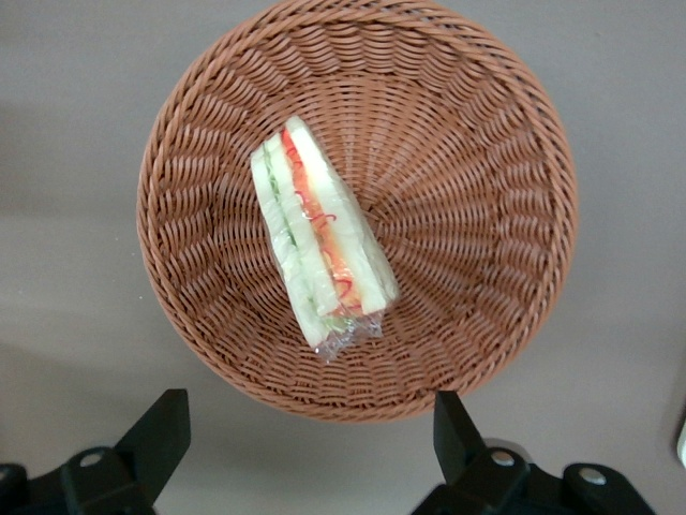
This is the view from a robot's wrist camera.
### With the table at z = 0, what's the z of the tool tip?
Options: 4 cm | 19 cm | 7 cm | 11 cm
19 cm

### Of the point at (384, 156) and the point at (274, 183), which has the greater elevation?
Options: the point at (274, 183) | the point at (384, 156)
the point at (274, 183)

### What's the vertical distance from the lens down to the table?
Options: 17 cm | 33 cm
33 cm

